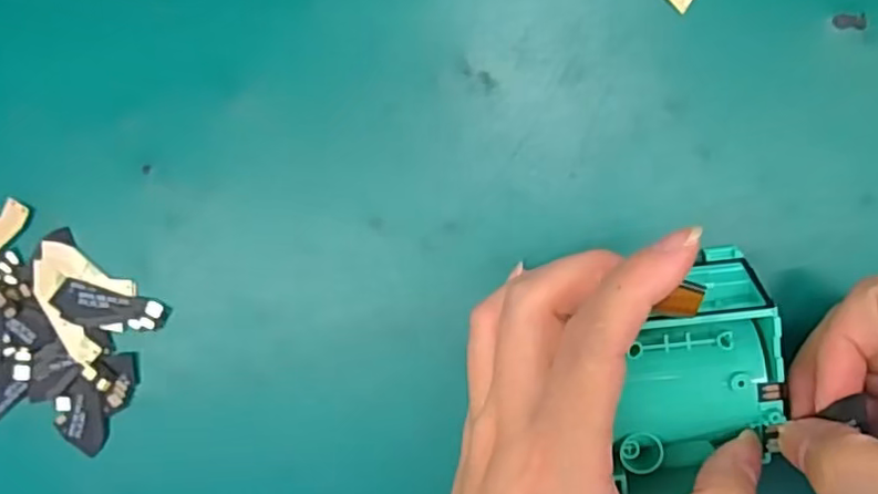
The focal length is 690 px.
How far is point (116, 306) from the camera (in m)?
0.26
